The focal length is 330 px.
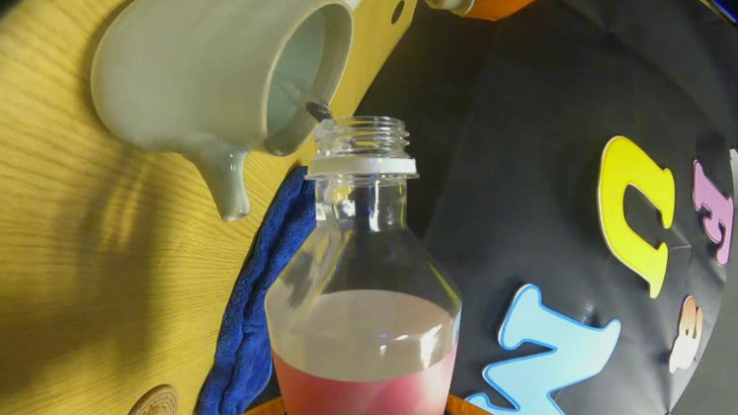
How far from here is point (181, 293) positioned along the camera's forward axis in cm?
20.0

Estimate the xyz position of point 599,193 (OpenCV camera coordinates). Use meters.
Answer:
(0.405, -0.050, 0.451)

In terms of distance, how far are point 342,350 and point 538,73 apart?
2.097 feet

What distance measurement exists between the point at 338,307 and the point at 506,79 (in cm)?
57.4

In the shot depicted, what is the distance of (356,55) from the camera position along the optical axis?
367 mm

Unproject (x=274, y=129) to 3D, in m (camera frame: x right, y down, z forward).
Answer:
(-0.032, -0.031, 0.102)

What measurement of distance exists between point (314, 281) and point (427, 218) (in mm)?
386

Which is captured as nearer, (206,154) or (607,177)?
(206,154)

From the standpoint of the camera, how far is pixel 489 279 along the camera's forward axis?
17.17 inches

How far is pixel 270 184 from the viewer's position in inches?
12.09

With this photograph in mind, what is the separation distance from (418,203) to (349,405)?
0.405 m

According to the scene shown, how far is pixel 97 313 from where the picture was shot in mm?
111

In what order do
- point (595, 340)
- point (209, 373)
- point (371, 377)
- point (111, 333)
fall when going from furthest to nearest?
1. point (595, 340)
2. point (209, 373)
3. point (111, 333)
4. point (371, 377)

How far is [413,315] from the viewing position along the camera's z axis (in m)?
0.076

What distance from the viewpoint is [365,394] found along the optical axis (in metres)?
0.067

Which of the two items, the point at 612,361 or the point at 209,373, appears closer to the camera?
the point at 209,373

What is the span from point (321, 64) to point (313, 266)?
0.082 metres

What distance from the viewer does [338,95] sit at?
0.381 m

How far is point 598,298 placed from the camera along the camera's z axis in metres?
0.440

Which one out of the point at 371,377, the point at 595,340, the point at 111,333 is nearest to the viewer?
the point at 371,377

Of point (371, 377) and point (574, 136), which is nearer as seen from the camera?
point (371, 377)

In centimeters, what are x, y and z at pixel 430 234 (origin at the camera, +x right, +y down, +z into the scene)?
(8.9, 4.3, 45.0)

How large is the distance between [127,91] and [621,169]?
26.46 inches
